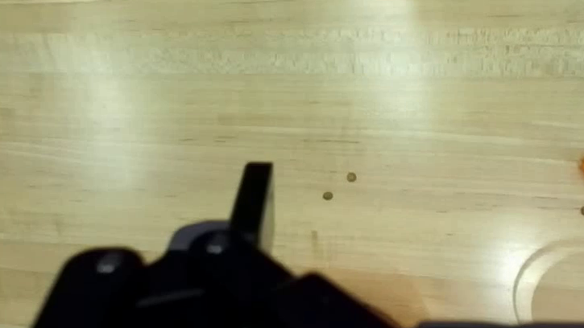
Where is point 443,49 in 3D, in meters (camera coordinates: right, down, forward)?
(0.085, -0.065, 0.324)

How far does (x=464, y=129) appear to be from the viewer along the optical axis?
33.7 cm

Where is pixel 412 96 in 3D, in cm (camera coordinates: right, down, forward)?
(7.0, -4.0, 33.9)

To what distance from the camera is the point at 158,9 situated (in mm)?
367

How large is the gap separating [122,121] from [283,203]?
12.2 centimetres

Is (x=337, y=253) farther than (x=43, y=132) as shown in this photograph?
No

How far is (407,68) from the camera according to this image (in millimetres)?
334

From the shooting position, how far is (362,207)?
1.230 ft

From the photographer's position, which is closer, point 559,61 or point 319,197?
point 559,61

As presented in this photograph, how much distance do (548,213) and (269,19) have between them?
0.200 m

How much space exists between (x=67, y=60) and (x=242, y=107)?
4.92 inches

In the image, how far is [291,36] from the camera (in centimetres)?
34.8

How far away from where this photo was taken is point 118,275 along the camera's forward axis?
10.5 cm

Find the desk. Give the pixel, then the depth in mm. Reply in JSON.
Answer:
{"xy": [296, 106], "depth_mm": 363}

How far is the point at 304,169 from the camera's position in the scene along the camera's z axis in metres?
0.377

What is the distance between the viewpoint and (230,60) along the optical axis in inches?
14.36

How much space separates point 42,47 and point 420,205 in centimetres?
27.0

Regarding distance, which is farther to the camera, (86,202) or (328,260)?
(86,202)
